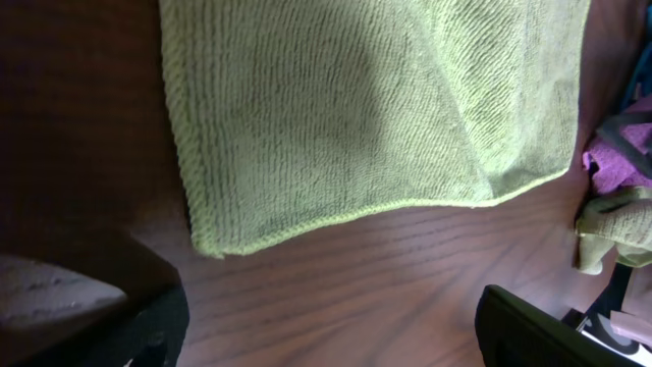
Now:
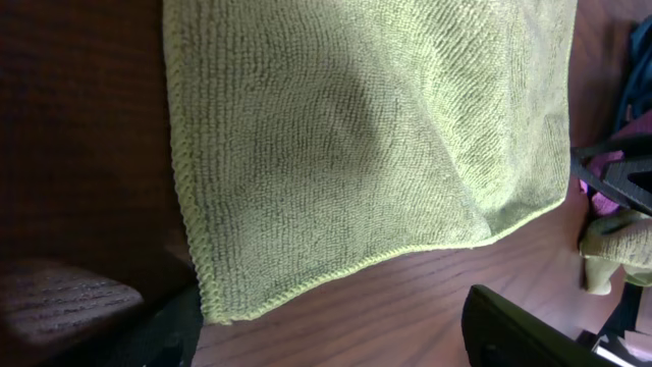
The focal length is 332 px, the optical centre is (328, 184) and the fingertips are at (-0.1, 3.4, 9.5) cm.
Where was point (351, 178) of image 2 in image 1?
[355, 118]
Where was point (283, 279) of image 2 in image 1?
[279, 217]
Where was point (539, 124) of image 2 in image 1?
[548, 91]
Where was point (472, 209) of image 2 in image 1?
[476, 165]
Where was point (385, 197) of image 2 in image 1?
[389, 143]
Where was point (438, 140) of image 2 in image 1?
[447, 86]
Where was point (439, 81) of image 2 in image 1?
[451, 24]
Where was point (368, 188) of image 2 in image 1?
[371, 131]
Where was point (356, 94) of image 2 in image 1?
[364, 20]
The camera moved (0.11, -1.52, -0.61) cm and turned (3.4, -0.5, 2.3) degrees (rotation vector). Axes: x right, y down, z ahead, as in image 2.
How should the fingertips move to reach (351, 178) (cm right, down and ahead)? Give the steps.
Same point in image 1: (355, 118)
Lens distortion: small
Without the rotation = (355, 118) rotated by (-3.4, 0.5, -2.3) degrees = (355, 137)
Shift in y = 137 - 178 = -41 px
Pixels from centre = 137 - 184 = -47 px
Depth = (focal length * move down - pixels from centre * move ahead) / shift = (332 * (-1.52) - (-47) * (-0.61)) / (-41) = (-504.64 - 28.67) / (-41) = -533.31 / (-41) = 13.0 cm
Right of the camera = (x - centre x) * depth / focal length = (351 - 328) * 13.0 / 332 = 0.9 cm
Down from the camera = (y - centre y) * depth / focal length = (178 - 184) * 13.0 / 332 = -0.2 cm
From the fingertips = (right, down, depth) - fingertips = (0.9, -0.2, 13.0) - (-0.1, 3.4, 9.5) = (1.0, -3.6, 3.5) cm
Is that point where the fingertips would close? no
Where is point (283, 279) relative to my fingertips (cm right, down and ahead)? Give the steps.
Same point in image 1: (279, 217)
Lens distortion: small
Without the rotation = (279, 217) rotated by (-3.4, 0.5, -2.3) degrees = (283, 239)
Shift in y = 239 - 279 = -40 px
Pixels from centre = 239 - 184 = 55 px
Depth = (focal length * move down - pixels from centre * move ahead) / shift = (332 * (-1.52) - 55 * (-0.61)) / (-40) = (-504.64 - (-33.55)) / (-40) = -471.09 / (-40) = 11.8 cm
Right of the camera = (x - centre x) * depth / focal length = (283 - 328) * 11.8 / 332 = -1.6 cm
Down from the camera = (y - centre y) * depth / focal length = (279 - 184) * 11.8 / 332 = 3.4 cm
From the fingertips = (right, down, depth) - fingertips = (-1.6, 3.4, 11.8) - (-0.1, 3.4, 9.5) = (-1.5, 0.0, 2.3) cm
Is that point where the fingertips would close? no
